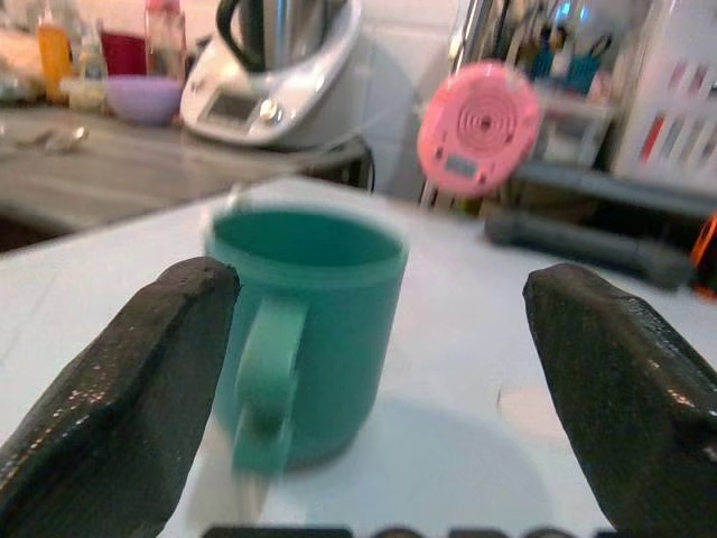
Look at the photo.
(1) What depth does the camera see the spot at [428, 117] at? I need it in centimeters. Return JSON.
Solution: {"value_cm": 53.1}
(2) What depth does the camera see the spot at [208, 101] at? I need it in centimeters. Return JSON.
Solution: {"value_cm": 81.3}
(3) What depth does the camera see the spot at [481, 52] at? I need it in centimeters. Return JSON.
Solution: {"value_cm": 54.9}
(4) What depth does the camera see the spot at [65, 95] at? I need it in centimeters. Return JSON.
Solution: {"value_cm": 92.3}
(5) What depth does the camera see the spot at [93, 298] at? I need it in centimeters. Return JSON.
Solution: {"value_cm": 29.6}
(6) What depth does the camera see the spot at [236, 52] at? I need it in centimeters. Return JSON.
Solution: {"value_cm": 77.5}
